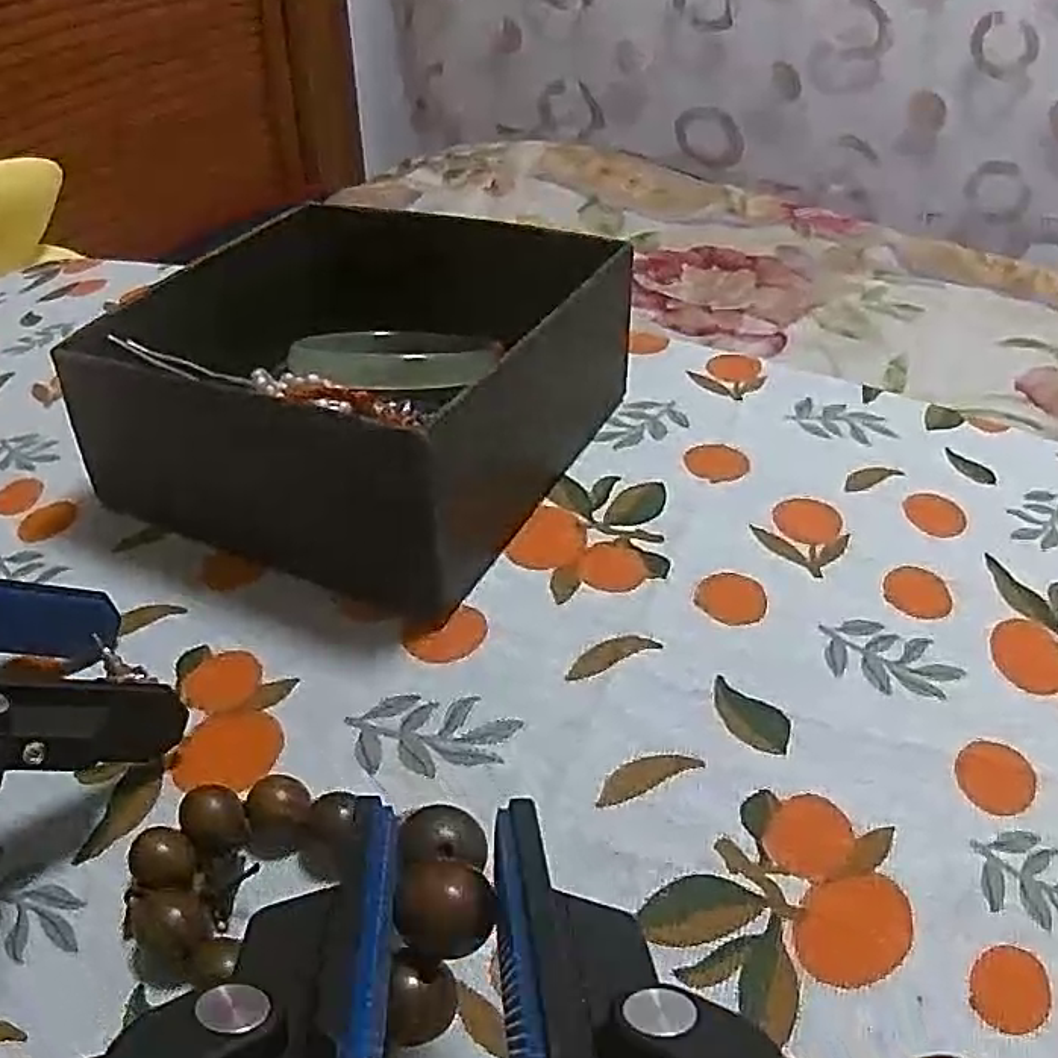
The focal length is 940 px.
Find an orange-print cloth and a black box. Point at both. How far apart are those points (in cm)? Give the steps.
Orange-print cloth: at (1008, 751), depth ≈ 18.7 cm
Black box: at (393, 517), depth ≈ 21.5 cm
Difference in the image plane ≈ 15.3 cm
Depth difference = 21.5 - 18.7 = 2.8 cm
Total distance = sqrt(difference in the image plane^2 + depth difference^2) = sqrt(15.3^2 + 2.8^2) = 15.6 cm
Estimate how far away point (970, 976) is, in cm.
14.9
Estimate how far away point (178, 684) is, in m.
0.225
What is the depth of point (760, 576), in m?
0.238
